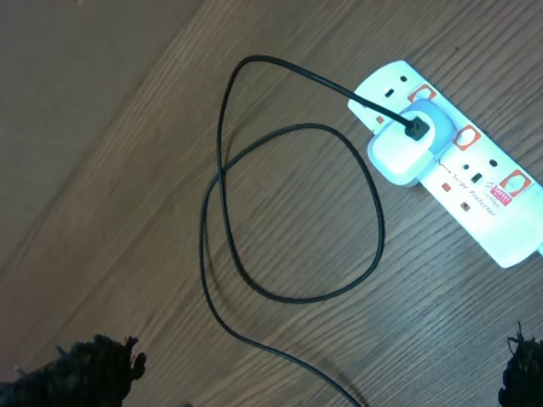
Prompt: How far ahead of the fingertips, in the direction they point, is the strip located at (489, 195)?
[A] 15 centimetres
[B] 33 centimetres
[C] 22 centimetres
Response: [C]

Prompt: How far apart sideways are the gripper tips and the strip located at (489, 195), and in what direction?
[A] 13 centimetres to the left
[B] 13 centimetres to the right
Response: [B]

